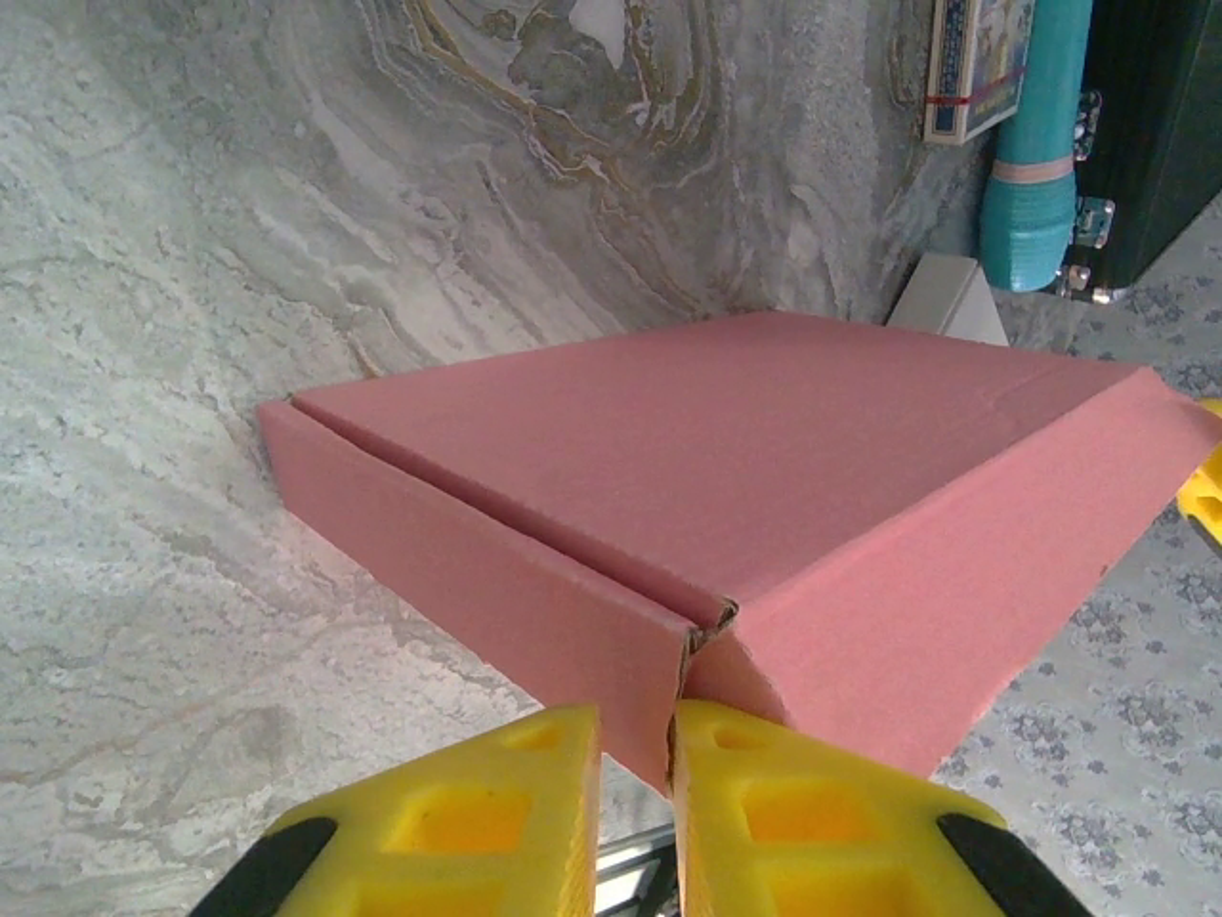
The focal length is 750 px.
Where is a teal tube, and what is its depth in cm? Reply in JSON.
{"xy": [1028, 211], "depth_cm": 37.9}
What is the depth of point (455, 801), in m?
0.070
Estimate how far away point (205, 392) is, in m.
0.161
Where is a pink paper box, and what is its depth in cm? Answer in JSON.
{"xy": [825, 526], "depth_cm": 11.1}
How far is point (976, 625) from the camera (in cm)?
12.7
